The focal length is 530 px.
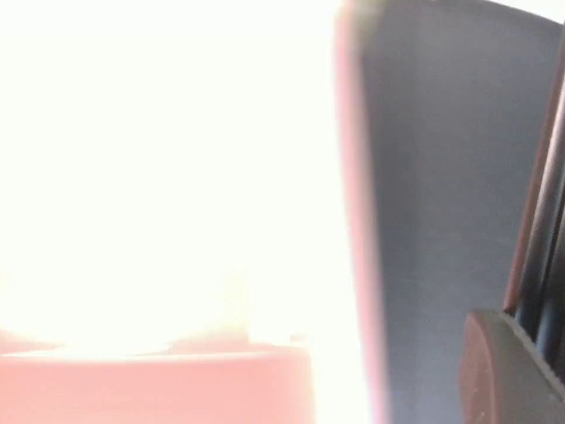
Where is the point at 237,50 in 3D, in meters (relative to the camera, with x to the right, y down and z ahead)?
(-0.024, -0.087, 0.289)

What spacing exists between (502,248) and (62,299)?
247 mm

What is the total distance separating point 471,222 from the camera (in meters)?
0.300

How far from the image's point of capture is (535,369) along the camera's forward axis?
8.8cm

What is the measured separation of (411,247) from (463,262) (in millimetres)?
33

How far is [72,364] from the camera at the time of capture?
0.297m

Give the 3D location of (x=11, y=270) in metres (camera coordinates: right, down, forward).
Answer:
(-0.143, 0.031, 0.294)

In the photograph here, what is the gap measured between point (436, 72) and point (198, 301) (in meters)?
0.184

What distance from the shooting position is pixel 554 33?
29.4cm

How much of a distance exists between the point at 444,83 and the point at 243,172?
12.3 centimetres

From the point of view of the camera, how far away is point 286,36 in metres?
0.289

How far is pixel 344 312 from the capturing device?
301 mm

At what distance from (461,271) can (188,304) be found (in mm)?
157

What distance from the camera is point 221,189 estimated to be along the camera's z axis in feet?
0.967

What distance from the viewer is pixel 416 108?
0.965 ft

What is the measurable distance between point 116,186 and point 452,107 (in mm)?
190

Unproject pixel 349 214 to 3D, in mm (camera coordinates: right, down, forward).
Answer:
(38, 1, 297)

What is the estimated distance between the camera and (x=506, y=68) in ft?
0.966
